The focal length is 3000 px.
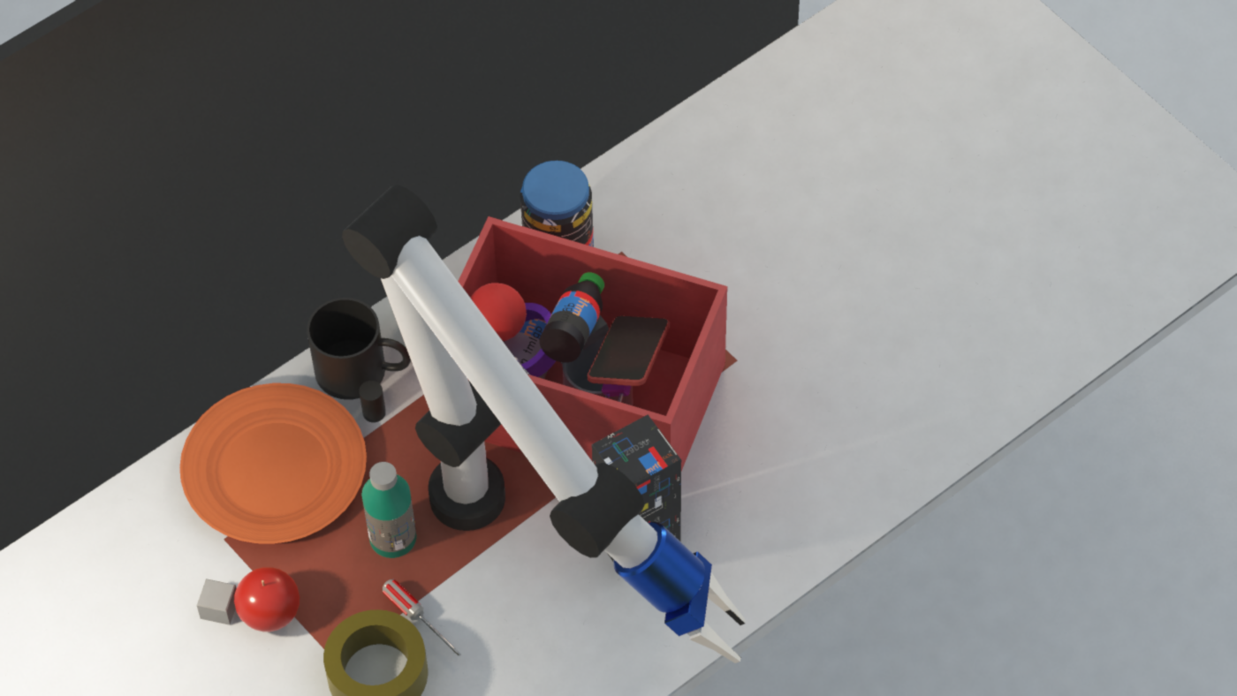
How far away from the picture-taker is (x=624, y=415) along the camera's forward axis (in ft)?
11.247

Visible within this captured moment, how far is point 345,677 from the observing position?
3.376 m

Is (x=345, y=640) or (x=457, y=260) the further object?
(x=457, y=260)

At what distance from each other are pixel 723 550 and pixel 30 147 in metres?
0.946

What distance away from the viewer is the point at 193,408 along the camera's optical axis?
418.7 cm

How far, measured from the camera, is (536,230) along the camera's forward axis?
11.661ft

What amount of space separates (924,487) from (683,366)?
1.084ft

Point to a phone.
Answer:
(628, 351)

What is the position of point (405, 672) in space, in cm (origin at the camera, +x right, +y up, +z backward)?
(-24.0, -36.5, -337.8)

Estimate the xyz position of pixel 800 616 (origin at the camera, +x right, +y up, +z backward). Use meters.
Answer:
(0.271, -0.399, -4.455)

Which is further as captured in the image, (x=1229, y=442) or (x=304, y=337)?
(x=1229, y=442)

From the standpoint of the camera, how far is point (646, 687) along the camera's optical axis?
3417mm

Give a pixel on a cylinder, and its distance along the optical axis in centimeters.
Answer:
[372,401], 357.2 centimeters

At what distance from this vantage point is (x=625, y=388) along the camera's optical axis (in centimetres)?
349.4

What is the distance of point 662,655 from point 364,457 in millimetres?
435

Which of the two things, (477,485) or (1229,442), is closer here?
(477,485)

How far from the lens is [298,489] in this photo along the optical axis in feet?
11.676

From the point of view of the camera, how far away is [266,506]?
11.638ft

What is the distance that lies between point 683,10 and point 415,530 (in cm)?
112.3
